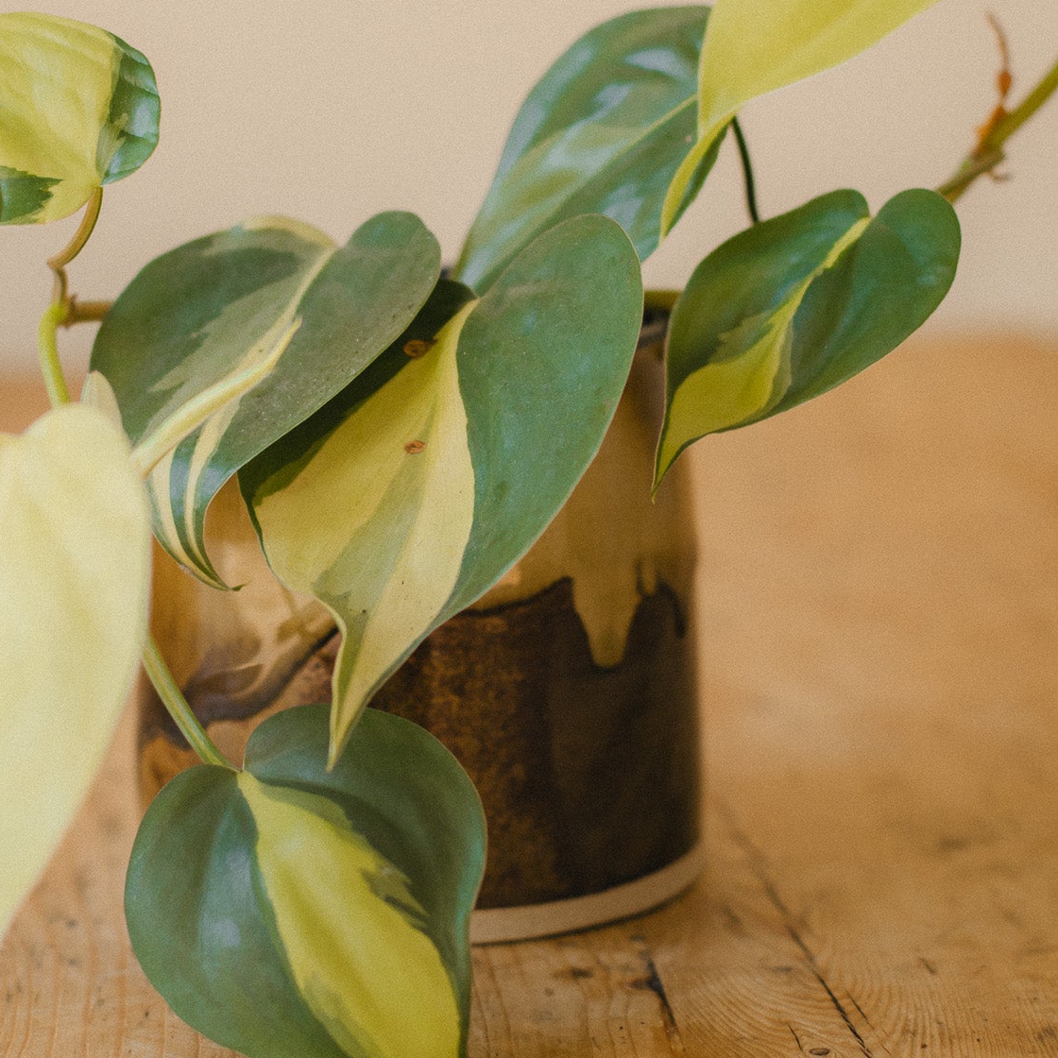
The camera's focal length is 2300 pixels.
### I need the actual distance from the variegated philodendron at (452, 450) to the glazed ceramic pot at (505, 680), not the on-screen one.
Estimated: 6.5 centimeters.

### Tell me which of the variegated philodendron at (452, 450) and the pot base is more distant from the lens.
Probably the pot base.

### What is the distance between the camera and the spot at pixel (276, 812)?
I'd estimate 32.5 centimeters.

### Okay, the spot at pixel (530, 351) versus the spot at pixel (512, 719): which one's closer to the camera?
Should be the spot at pixel (530, 351).

### Depth to the glazed ceramic pot, please.
Close to 36.6 centimeters.

### Give the 3D distance separating the spot at pixel (512, 719) and the green stem at (180, 708).
Around 6.6 centimeters.

### How far away from the viewer does the green stem at (180, 708) sit?
That's 32.3 centimeters.

